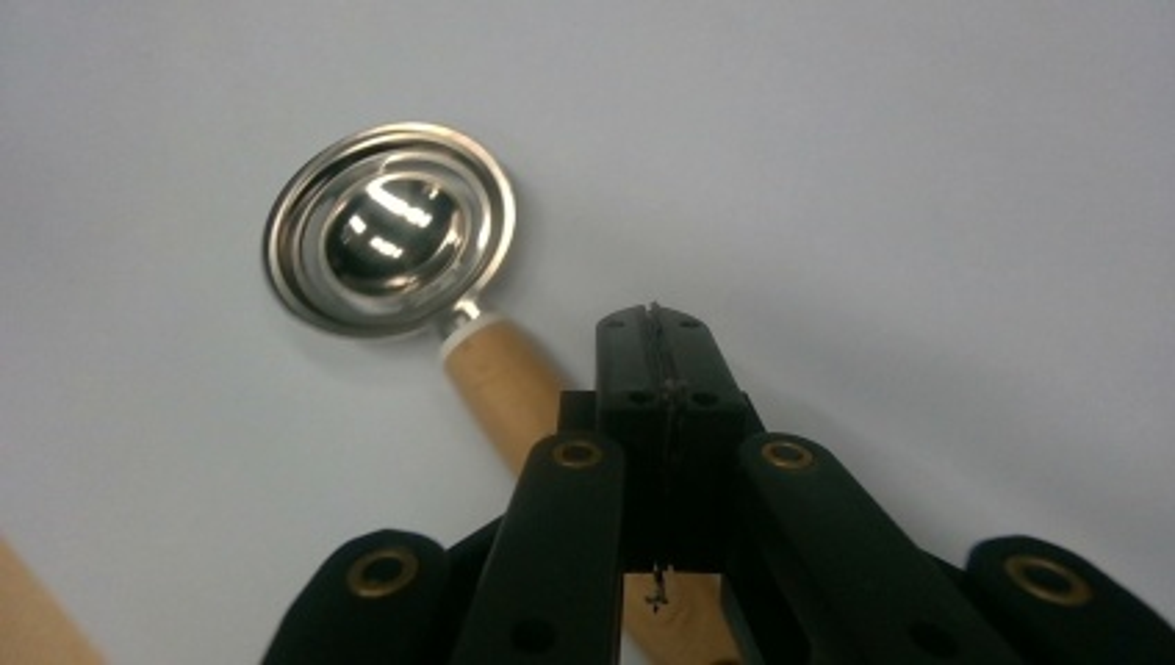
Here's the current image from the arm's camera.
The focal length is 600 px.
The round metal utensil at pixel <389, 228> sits 17.5 cm from the camera.
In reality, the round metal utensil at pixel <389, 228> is 7.3 cm wide.
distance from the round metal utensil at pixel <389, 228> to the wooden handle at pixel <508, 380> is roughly 6.6 cm
